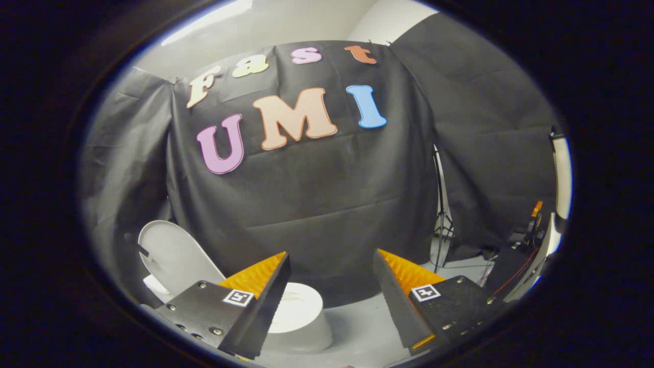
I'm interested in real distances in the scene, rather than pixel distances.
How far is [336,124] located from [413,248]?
92.2 centimetres

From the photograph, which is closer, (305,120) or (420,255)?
(305,120)

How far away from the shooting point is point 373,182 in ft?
2.57

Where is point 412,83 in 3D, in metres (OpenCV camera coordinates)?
(0.524, -0.789, 0.756)

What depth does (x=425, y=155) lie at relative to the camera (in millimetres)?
834

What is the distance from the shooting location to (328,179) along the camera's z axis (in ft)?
2.54

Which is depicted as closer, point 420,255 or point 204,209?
point 204,209

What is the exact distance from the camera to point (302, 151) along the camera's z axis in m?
0.76

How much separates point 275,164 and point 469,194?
41.70 inches

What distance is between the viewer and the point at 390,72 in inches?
30.13

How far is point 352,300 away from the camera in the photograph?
2.672ft

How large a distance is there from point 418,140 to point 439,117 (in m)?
0.23

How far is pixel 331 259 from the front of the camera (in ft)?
2.58

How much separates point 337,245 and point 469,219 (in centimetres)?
79.5

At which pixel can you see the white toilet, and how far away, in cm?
(302,311), 40.1 cm

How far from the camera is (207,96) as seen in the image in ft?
2.19

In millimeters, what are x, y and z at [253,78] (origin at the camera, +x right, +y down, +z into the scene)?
(-453, -752, 688)
